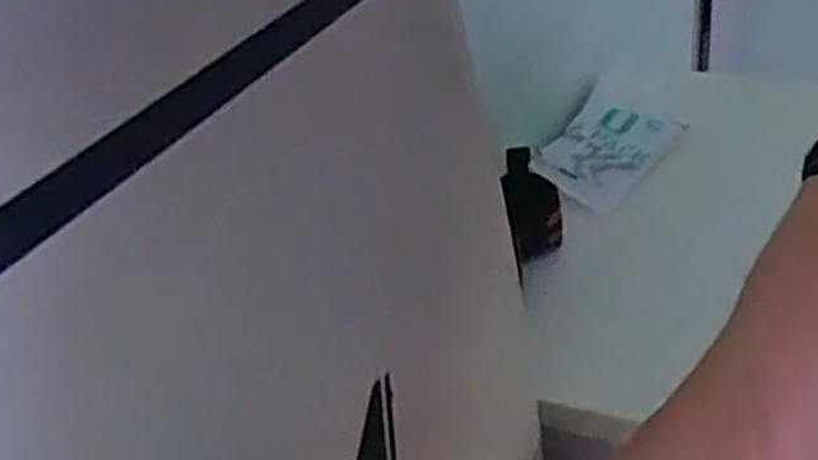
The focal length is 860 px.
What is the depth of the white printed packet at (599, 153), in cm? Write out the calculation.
Endpoints: (658, 86), (561, 192)
Real size ~ 12.6 cm
Size in pixels = sqrt((658 - 561)**2 + (192 - 86)**2) = 144 px
Distance from the camera = focal length * real size / size in pixels = 860 * 12.6 / 144 = 75.2 cm
